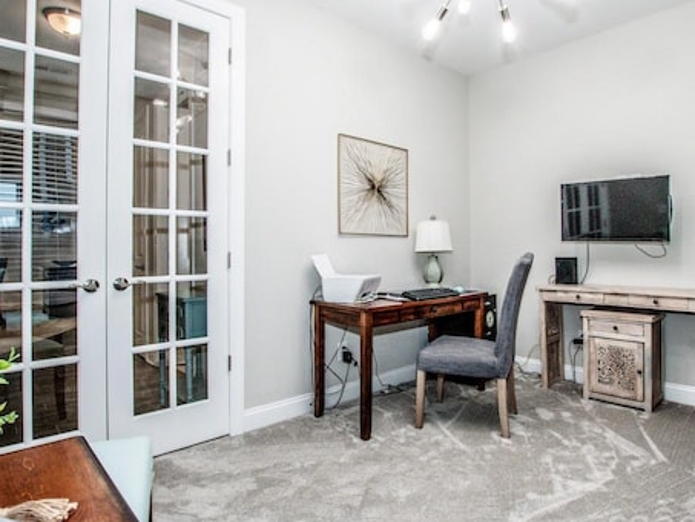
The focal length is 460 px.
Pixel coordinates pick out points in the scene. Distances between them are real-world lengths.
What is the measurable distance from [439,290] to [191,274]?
1621 millimetres

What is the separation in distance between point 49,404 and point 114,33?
1.78 metres

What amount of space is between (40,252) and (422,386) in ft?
6.68

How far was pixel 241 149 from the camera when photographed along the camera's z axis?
2.74 metres

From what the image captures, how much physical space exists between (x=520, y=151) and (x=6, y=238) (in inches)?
138

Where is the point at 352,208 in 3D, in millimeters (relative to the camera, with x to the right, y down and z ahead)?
(43, -385, 3334)

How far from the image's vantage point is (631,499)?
6.23 feet

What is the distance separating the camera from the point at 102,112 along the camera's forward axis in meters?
2.32

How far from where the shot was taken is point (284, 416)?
297cm

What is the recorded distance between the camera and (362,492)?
82.2 inches

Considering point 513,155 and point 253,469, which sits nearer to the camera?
point 253,469

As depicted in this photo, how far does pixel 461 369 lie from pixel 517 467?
58 cm

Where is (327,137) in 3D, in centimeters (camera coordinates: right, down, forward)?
(-13, -85, 317)

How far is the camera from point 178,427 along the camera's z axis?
8.51 feet

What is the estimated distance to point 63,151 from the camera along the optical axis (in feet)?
7.38

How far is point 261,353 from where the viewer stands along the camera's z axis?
2.89 m

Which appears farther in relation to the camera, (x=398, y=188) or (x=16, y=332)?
(x=398, y=188)

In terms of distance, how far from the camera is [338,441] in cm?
262

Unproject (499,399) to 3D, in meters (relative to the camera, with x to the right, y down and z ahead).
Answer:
(0.86, 0.77, 2.57)

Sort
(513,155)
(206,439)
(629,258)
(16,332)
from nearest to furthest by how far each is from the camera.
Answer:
1. (16,332)
2. (206,439)
3. (629,258)
4. (513,155)

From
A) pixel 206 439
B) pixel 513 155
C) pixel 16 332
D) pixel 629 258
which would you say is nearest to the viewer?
pixel 16 332

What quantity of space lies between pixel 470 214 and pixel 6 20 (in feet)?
11.3
